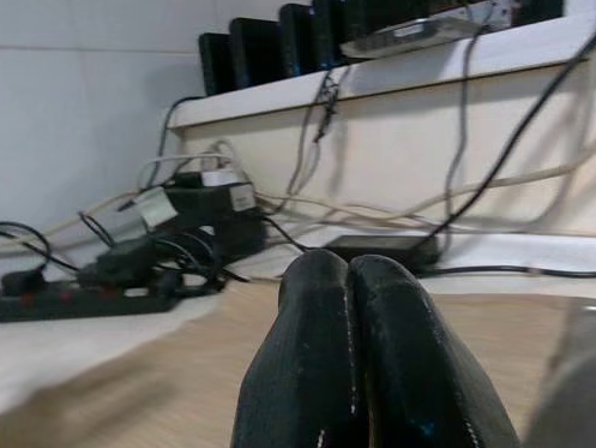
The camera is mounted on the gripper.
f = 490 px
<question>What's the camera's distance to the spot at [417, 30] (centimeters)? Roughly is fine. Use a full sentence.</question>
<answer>The depth of the spot at [417, 30] is 46 centimeters.</answer>
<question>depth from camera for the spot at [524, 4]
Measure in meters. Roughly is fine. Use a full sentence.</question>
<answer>Along the camera's viewing axis, the spot at [524, 4] is 0.49 meters out.</answer>
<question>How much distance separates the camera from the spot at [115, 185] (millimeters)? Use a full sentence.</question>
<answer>In camera coordinates, the spot at [115, 185] has a depth of 802 millimeters.</answer>
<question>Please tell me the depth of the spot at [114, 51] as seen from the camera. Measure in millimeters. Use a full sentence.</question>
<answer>The spot at [114, 51] sits 797 millimeters from the camera.</answer>
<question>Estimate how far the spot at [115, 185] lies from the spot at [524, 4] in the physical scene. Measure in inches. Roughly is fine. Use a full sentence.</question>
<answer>As the crow flies, the spot at [524, 4] to the spot at [115, 185] is 25 inches.</answer>
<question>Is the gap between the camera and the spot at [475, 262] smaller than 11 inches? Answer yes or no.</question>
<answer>No.</answer>
